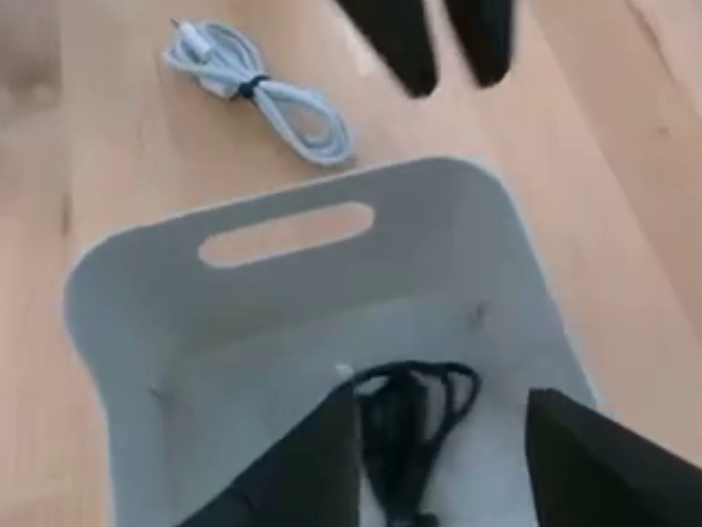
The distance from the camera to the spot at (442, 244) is 25.3 cm.
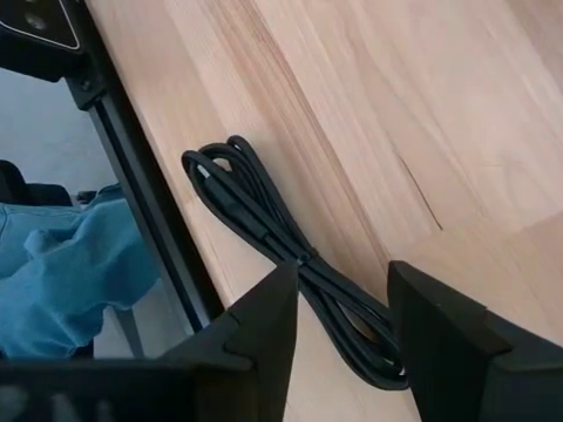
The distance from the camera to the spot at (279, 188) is 20.0 cm.
